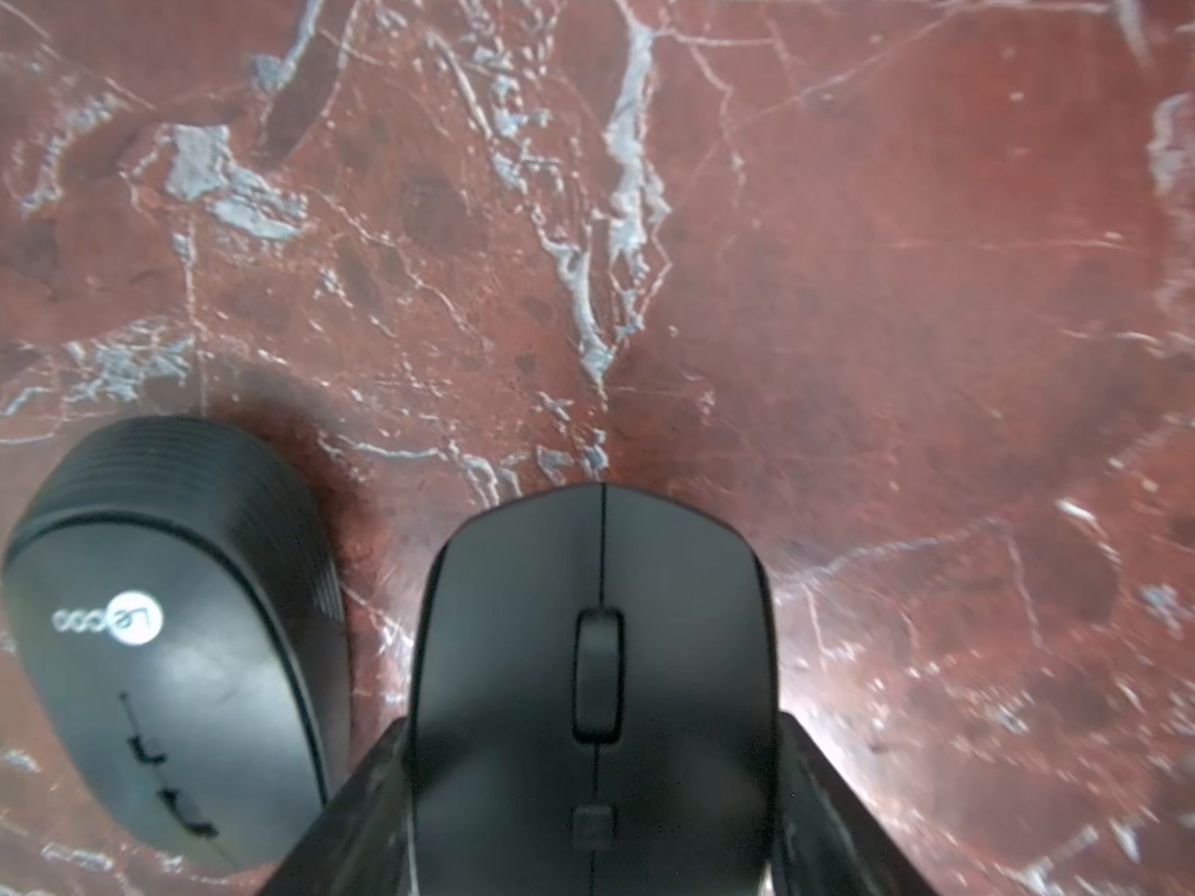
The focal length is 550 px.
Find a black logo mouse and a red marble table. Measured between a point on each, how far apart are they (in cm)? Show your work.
Black logo mouse: at (175, 644), depth ≈ 10.0 cm
Red marble table: at (907, 282), depth ≈ 11.2 cm
Offset in the image plane ≈ 15.6 cm
Depth offset = 11.2 - 10.0 = 1.2 cm
Straight-line distance = sqrt(offset in the image plane^2 + depth offset^2) = sqrt(15.6^2 + 1.2^2) = 15.6 cm
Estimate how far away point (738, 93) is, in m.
0.11
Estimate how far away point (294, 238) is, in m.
0.12
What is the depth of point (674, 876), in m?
0.08
